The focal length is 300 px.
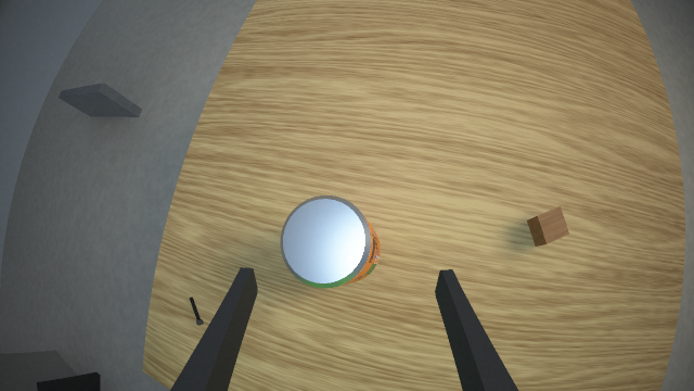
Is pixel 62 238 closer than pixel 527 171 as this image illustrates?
No

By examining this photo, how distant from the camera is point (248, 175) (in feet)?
1.246

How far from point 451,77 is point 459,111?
5.3 cm

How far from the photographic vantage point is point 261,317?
0.331 meters

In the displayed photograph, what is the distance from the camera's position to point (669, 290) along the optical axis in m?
0.230

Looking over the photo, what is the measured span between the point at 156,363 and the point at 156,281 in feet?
0.424

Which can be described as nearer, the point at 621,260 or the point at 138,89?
the point at 621,260

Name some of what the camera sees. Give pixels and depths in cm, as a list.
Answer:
- bolt [195,311]: 34.1 cm
- block [548,227]: 26.8 cm
- can [329,242]: 22.7 cm

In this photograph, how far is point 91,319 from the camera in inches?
55.61

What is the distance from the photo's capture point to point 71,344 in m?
1.408

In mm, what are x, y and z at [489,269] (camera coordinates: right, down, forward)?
(158, 82, 299)

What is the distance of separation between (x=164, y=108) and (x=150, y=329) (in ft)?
5.823

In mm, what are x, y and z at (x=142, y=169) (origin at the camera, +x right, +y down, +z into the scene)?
(-1284, -160, 1577)

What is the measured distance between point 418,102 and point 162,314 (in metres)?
0.463

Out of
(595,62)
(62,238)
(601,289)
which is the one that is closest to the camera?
(601,289)

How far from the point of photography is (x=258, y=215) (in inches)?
14.30

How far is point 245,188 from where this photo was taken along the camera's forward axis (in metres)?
0.376

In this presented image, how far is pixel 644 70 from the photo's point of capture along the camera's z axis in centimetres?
30.6
